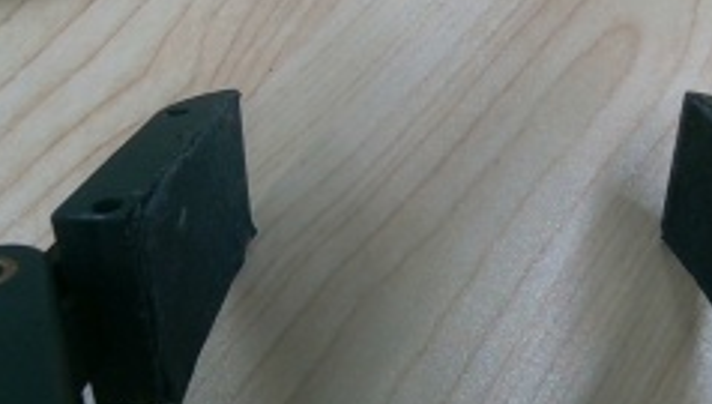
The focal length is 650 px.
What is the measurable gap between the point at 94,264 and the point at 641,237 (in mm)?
79

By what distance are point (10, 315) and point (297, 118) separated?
0.199 ft

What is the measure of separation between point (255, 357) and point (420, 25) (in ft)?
0.213

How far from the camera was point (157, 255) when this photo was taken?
0.070m

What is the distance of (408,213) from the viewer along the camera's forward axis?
0.106 meters

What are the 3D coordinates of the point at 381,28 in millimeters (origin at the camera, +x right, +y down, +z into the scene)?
(5, -32, 119)

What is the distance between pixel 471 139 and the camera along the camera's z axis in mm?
110

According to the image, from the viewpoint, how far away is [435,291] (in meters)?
0.101

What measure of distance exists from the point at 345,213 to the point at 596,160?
43mm

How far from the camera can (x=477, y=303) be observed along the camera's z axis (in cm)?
10.0

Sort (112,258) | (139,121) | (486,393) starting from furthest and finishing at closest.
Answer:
(139,121)
(486,393)
(112,258)

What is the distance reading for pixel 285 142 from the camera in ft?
0.369

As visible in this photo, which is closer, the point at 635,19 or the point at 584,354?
the point at 584,354

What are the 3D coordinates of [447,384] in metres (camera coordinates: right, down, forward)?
(0.013, 0.026, 0.096)

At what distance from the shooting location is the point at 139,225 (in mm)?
67

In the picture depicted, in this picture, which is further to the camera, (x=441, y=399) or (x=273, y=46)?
(x=273, y=46)

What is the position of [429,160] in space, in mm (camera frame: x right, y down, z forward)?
(13, -7, 109)

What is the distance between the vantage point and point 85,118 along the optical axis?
11.7cm

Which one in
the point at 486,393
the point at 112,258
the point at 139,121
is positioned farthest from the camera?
the point at 139,121

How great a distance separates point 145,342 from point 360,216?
0.043 meters

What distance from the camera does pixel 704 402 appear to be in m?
0.092

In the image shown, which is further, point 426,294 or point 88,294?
point 426,294

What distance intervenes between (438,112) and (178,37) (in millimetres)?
50
